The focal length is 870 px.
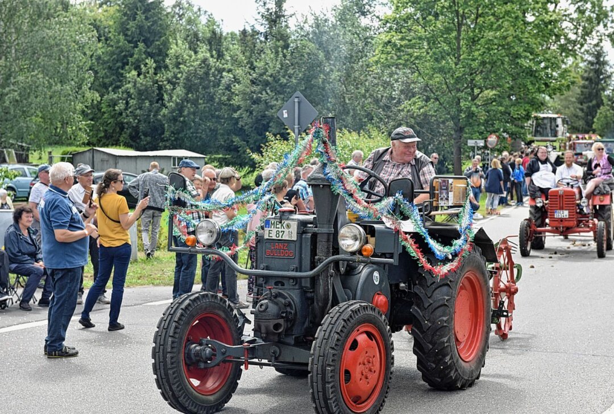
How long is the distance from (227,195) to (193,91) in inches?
1767

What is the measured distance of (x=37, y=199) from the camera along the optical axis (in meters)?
13.0

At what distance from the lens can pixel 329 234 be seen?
595cm

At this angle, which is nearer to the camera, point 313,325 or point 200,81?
point 313,325

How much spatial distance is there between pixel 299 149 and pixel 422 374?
6.92ft

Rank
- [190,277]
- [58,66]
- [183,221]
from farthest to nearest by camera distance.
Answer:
1. [58,66]
2. [190,277]
3. [183,221]

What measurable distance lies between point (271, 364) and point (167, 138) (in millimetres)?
54034

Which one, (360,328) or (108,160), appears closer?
(360,328)

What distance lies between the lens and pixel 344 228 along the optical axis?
5.65 m

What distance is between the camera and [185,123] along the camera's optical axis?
184 ft

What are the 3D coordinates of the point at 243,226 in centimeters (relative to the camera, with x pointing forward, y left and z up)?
(680, 50, -15)

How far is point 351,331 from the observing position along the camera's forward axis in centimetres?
549

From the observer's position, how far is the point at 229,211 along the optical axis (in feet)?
25.7

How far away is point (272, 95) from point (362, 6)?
95.5ft

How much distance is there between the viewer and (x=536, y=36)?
42.8 metres

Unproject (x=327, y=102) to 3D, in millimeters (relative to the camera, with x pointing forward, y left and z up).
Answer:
(49438, -1143, 5940)

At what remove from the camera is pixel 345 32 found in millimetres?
53656

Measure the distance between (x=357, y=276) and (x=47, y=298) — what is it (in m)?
6.30

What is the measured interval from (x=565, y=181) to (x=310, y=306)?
12.7 metres

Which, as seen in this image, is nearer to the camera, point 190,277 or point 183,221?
point 183,221

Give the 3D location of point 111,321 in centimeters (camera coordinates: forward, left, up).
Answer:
(964, 216, -126)

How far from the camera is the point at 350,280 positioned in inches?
241

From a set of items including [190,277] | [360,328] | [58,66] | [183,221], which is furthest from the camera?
[58,66]
